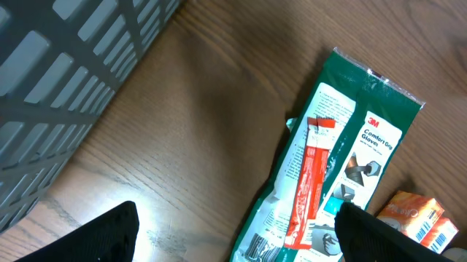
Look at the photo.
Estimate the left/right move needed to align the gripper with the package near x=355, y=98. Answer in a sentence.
The side-to-side move that centers the gripper on the package near x=355, y=98 is 0.141 m to the right.
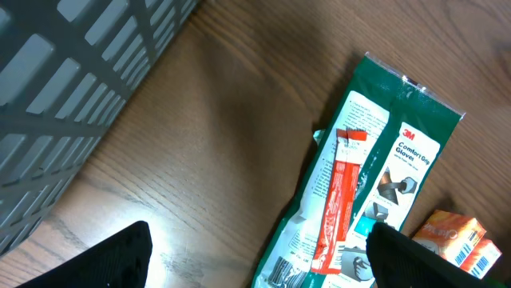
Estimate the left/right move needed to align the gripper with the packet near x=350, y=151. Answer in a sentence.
The side-to-side move that centers the gripper on the packet near x=350, y=151 is 0.096 m to the right.
